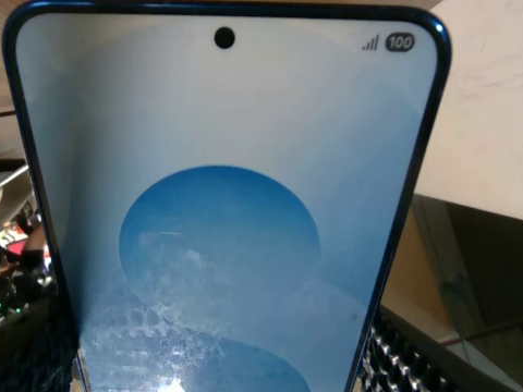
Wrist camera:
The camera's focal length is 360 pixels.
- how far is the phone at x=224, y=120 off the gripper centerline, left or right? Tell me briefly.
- It comes to 0.2 centimeters to the right.
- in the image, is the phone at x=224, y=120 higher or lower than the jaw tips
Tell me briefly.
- In the image, the phone at x=224, y=120 appears higher than the jaw tips.
